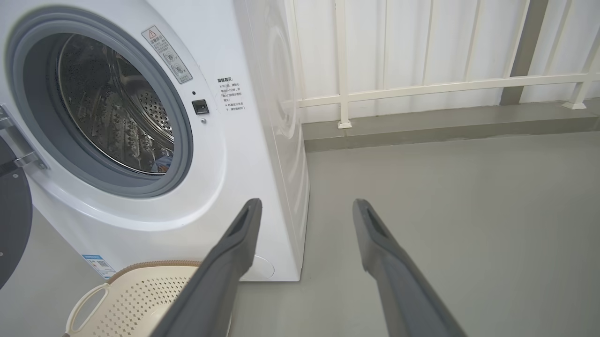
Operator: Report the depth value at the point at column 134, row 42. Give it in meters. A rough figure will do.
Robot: Roughly 0.31 m
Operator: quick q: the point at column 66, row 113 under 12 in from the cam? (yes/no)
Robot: No
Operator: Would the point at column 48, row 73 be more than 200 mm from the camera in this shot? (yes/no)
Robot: Yes
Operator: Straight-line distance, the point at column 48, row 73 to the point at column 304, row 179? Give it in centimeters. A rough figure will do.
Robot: Roughly 61 cm
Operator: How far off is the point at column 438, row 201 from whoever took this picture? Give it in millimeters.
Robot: Roughly 708 mm
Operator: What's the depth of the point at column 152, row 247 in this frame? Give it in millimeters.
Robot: Roughly 517 mm
